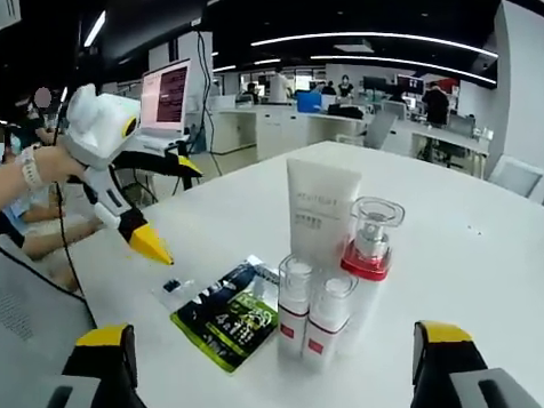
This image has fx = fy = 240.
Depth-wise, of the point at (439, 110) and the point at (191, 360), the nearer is the point at (191, 360).
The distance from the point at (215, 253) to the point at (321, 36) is five hundred twelve centimetres.
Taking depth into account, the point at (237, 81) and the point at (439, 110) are four hundred fourteen centimetres apart.
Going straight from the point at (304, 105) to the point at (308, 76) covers three hundred nine centimetres.
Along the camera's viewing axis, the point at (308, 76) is five hundred nine centimetres out.
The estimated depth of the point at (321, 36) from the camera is three hundred ninety-six centimetres.
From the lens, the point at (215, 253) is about thirty-eight centimetres away.
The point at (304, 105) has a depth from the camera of two hundred sixty-seven centimetres.
